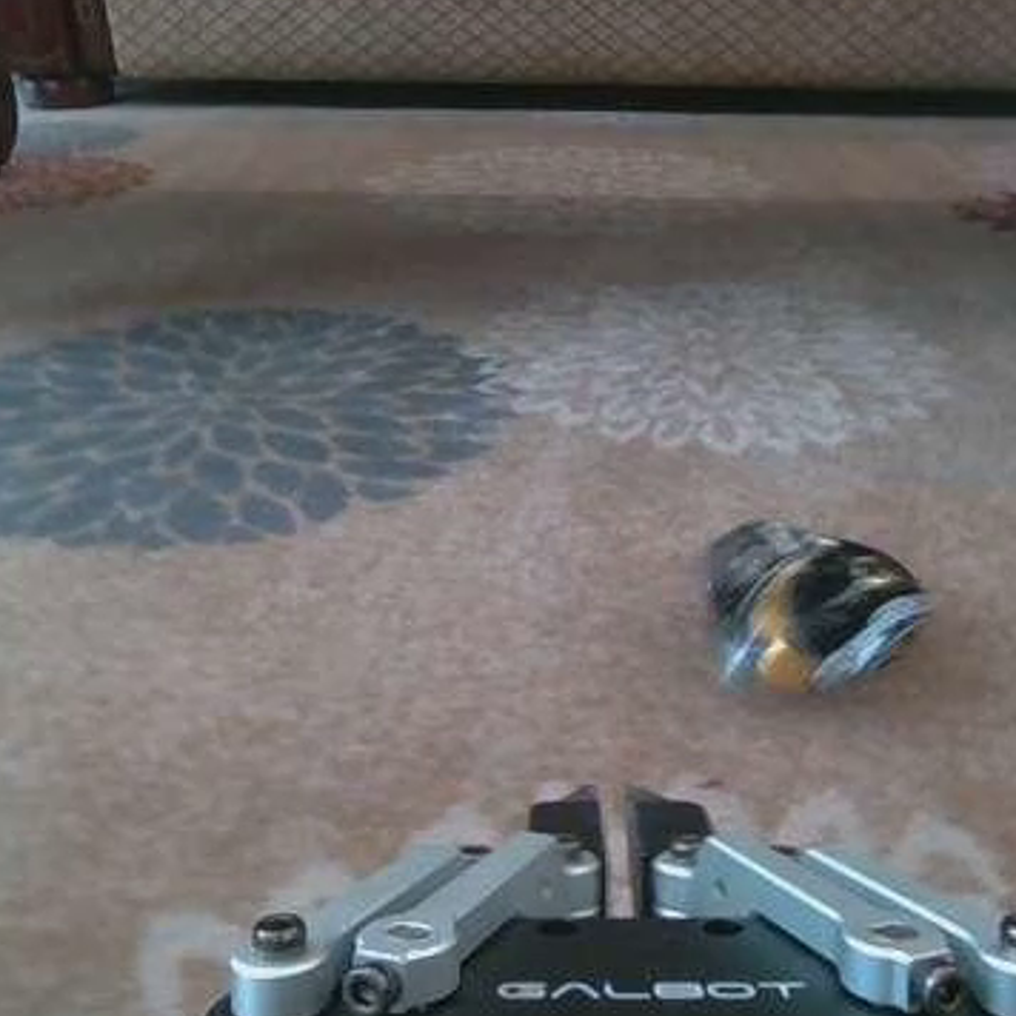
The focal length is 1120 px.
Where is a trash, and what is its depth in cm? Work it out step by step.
Location: (814, 609)
Endpoints: (709, 596), (919, 624)
Size in the image = sqrt((919 - 709)**2 + (624 - 596)**2) = 212 px
Actual size ~ 8.5 cm
Distance from the camera = focal length * actual size / size in the image = 1120 * 8.5 / 212 = 44.9 cm
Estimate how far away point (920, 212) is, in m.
1.16
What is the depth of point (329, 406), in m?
0.71
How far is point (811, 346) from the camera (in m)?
0.80
